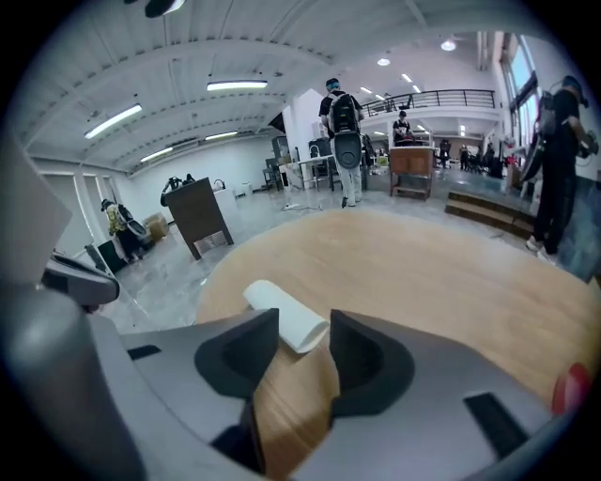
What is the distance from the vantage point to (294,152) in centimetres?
409.2

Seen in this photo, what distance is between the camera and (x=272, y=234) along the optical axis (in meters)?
0.385

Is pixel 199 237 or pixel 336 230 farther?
pixel 199 237

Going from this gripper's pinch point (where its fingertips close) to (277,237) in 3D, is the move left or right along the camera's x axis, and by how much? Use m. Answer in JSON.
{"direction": "left", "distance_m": 0.063}

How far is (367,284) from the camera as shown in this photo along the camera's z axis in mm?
180

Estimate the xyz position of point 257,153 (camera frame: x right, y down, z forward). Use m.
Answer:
(-1.833, -3.476, 4.947)

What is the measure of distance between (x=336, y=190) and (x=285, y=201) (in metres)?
1.139

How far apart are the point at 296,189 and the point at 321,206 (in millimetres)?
2230

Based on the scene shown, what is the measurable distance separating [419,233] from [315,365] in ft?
0.997

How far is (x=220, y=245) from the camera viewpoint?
60.96 inches

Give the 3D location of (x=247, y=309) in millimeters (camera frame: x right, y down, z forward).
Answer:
(-80, 96, 181)

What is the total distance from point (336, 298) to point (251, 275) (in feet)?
0.516

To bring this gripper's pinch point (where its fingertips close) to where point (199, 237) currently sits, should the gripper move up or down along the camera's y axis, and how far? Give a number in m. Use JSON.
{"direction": "up", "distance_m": 0.097}

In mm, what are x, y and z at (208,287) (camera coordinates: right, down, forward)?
(-183, 89, 236)

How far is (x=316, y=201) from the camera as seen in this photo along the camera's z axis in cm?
241.2

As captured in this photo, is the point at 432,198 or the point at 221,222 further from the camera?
the point at 432,198

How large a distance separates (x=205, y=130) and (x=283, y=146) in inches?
111.04

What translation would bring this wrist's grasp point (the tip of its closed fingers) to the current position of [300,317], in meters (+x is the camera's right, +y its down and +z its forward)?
(0.003, 0.019, 0.020)

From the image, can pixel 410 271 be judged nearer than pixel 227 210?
Yes

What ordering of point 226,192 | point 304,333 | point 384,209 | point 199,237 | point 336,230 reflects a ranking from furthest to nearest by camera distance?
point 226,192 > point 384,209 > point 199,237 > point 336,230 > point 304,333

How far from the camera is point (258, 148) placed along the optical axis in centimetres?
489.9

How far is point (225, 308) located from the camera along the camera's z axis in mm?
187

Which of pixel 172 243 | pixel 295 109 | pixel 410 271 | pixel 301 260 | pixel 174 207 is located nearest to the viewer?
pixel 410 271

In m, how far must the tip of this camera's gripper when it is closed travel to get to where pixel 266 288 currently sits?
0.072

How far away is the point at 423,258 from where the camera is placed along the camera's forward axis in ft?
0.627

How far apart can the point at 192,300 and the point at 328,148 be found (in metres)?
4.003

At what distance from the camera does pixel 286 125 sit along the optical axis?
3.757 m
